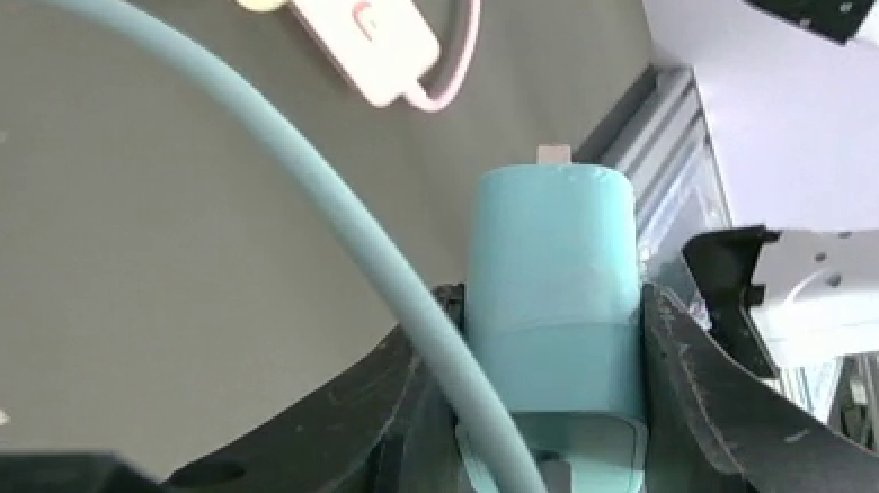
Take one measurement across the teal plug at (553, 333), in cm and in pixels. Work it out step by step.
Physical size ≈ 4.4 cm
Opposite edges: (545, 165), (559, 455)
Size in the image = √((559 − 545)² + (455 − 165)²) = 290 px
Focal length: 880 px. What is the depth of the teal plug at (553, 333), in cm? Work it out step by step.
Depth = focal length × physical size / size in the image = 880 × 4.4 / 290 = 13.4 cm
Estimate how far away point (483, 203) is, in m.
0.141
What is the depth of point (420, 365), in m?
0.107
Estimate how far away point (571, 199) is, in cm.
13.7
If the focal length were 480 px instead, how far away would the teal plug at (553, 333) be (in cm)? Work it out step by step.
Depth = focal length × physical size / size in the image = 480 × 4.4 / 290 = 7.3 cm
